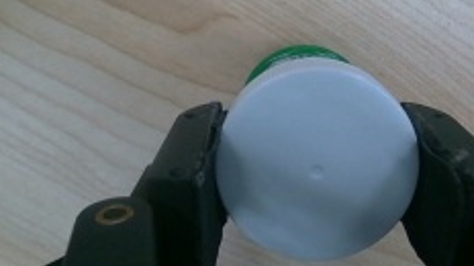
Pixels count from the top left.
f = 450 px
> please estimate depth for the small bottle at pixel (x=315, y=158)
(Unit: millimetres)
85 millimetres
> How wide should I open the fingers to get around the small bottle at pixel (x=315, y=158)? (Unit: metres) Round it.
0.04 metres
